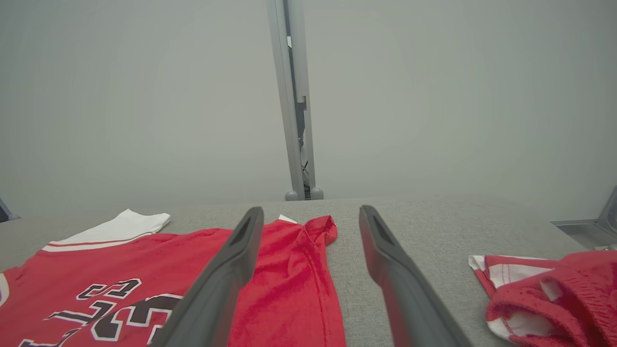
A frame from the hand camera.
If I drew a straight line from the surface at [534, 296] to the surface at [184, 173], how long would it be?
0.762 meters
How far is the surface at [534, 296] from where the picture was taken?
0.181 meters
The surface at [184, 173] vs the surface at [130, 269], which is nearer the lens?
The surface at [130, 269]
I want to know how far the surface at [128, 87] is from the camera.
0.603 meters
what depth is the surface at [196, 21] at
0.541 meters
